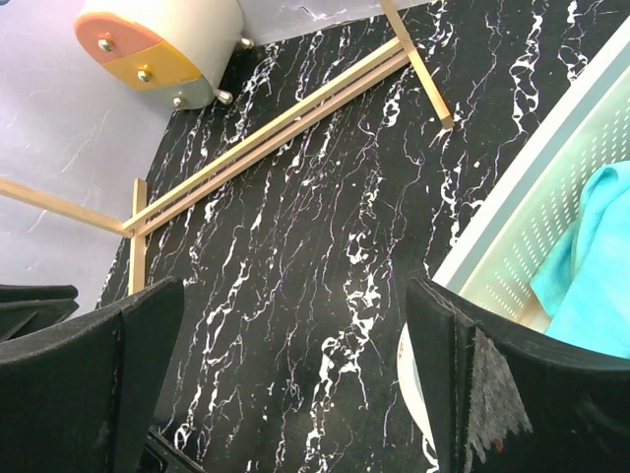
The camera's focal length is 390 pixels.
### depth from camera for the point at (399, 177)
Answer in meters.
0.478 meters from the camera.

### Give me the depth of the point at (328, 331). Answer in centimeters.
About 46.4 centimeters from the camera.

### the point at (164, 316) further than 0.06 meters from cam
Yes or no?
Yes

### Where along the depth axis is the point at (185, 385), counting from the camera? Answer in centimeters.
Approximately 56.9 centimeters.

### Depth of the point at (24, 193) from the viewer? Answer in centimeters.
59.5 centimeters, roughly.

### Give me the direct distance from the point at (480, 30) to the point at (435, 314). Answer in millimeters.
Somewhere around 494 millimeters.

